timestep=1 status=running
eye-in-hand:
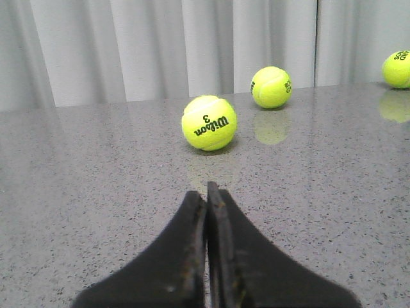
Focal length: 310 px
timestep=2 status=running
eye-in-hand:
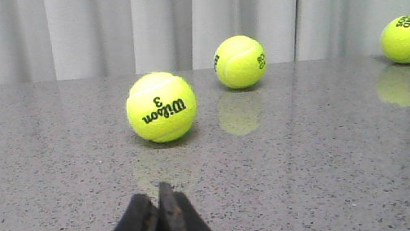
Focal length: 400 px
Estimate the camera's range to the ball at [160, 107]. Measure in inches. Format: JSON {"estimate_in": 14.6}
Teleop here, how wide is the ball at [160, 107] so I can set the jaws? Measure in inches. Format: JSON {"estimate_in": 2.7}
